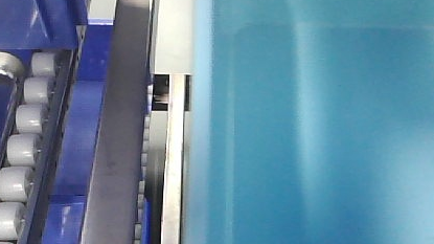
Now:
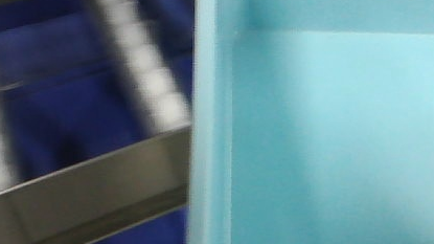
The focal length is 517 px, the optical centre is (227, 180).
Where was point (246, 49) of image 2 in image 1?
[248, 34]
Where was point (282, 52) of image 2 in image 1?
[286, 37]
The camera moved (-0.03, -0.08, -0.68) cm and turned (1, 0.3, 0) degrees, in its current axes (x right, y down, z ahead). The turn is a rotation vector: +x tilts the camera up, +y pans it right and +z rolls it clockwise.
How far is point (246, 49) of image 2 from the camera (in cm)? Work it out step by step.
Same point in image 1: (248, 34)
Lens distortion: small
Without the rotation = (248, 34) rotated by (-1, -0.3, 0) degrees = (245, 44)
Parallax in y = 44 - 49 = -5 px, too small to triangulate
Depth by eye ~ 23.6 cm
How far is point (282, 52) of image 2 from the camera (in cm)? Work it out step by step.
Same point in image 1: (286, 37)
Lens distortion: small
Without the rotation = (286, 37) rotated by (-1, -0.3, 0) degrees = (283, 47)
Parallax in y = 47 - 52 = -5 px, too small to triangulate
Depth by eye ~ 23.4 cm
